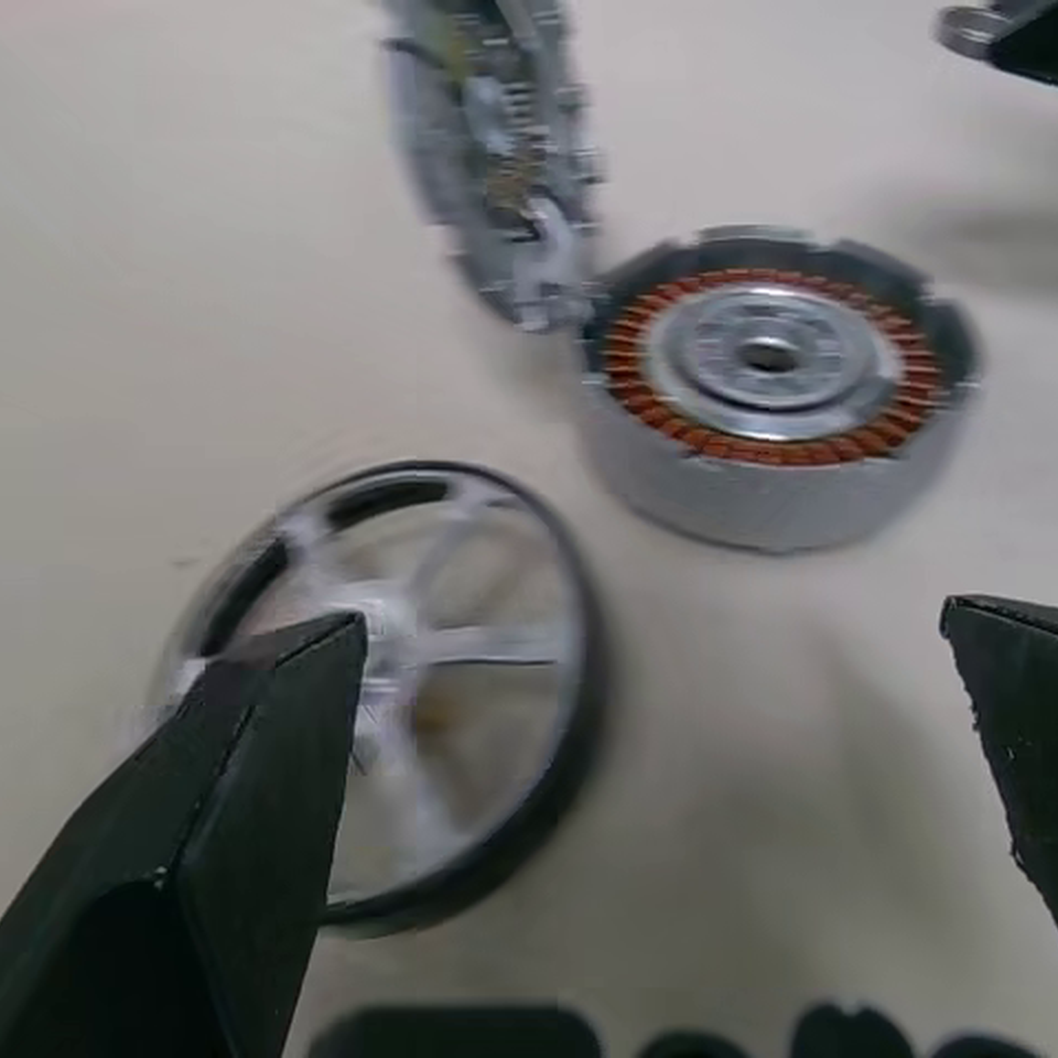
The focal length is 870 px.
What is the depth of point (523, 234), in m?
0.18
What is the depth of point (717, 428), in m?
0.18
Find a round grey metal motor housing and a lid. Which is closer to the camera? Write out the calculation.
Round grey metal motor housing: pixel (781, 380), depth ≈ 18.8 cm
Lid: pixel (492, 104), depth ≈ 16.7 cm
Depths: 16.7 < 18.8
Closer: lid
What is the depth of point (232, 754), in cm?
6.8
